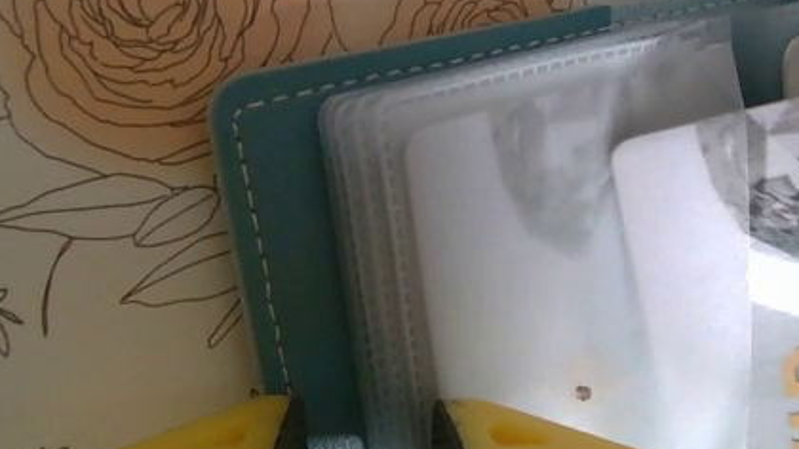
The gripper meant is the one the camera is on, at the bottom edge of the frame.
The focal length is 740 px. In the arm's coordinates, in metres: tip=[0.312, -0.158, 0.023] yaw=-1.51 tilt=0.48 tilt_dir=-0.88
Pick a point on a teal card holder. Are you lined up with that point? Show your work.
Teal card holder: pixel (259, 215)
Where the gripper would land: (370, 430)
Gap right in the image ~ -0.012 m
Gap up in the image ~ 0.028 m
Image right, in the arm's axes = (cos(yaw), sin(yaw)) = (cos(-1.51), sin(-1.51)) = (0.061, -0.998)
Image up, in the arm's axes = (-sin(yaw), cos(yaw)) = (0.998, 0.061)
Move = gap right * image right + gap up * image up = -0.012 * (0.061, -0.998) + 0.028 * (0.998, 0.061) = (0.027, 0.014) m
New position = tip + move = (0.312, -0.158) + (0.027, 0.014) = (0.339, -0.144) m
Length of the move = sqrt(0.027**2 + 0.014**2) = 0.030 m
Lined up (within 0.02 m)? 0.030 >= 0.02, so no
